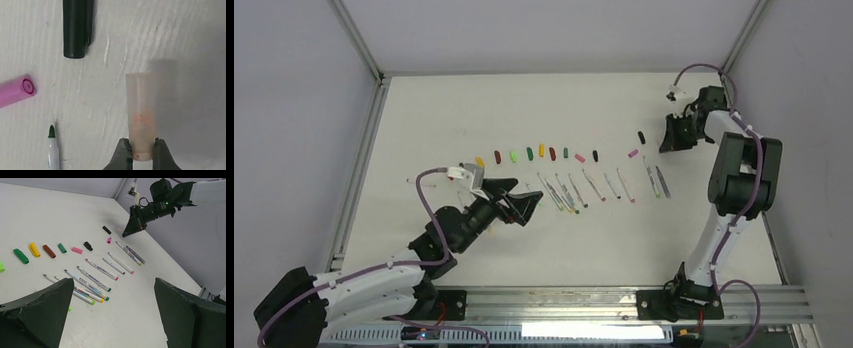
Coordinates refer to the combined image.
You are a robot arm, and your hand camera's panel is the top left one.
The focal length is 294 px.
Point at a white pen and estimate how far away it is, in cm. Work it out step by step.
Location: (141, 108)
Edge pixels: (141, 72), (141, 161)
Apparent size = 161 − 72 = 89 px
Actual size ≈ 4.2 cm
Depth = focal length × actual size / apparent size = 294 × 4.2 / 89 = 13.9 cm
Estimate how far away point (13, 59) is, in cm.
16.5
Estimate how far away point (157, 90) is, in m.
0.151
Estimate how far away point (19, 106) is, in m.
0.175
